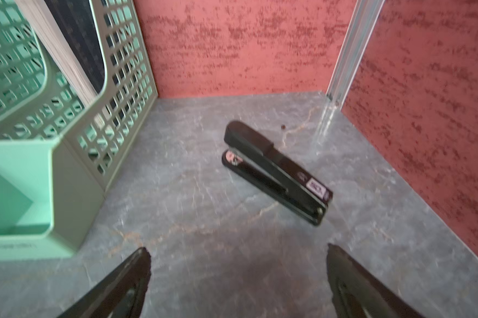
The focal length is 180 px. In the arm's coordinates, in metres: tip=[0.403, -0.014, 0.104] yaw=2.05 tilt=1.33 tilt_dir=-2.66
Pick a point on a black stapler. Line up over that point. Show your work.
Black stapler: at (275, 175)
Where the gripper would land: (238, 307)
Gap right in the picture: about 0.044 m
Gap up in the picture: about 0.108 m
Picture right, in the arm's axes = (cos(yaw), sin(yaw)) = (cos(2.05), sin(2.05)) = (-0.461, 0.887)
Picture up, in the arm's axes = (-sin(yaw), cos(yaw)) = (-0.887, -0.461)
Move = gap right * picture right + gap up * picture up = 0.044 * (-0.461, 0.887) + 0.108 * (-0.887, -0.461) = (-0.116, -0.011) m
Target = tip + move = (0.403, -0.014) + (-0.116, -0.011) = (0.287, -0.025) m
Length of the move = sqrt((-0.116)^2 + (-0.011)^2) = 0.117 m
Lined up to begin with (within 0.02 m)? 0.117 >= 0.02, so no
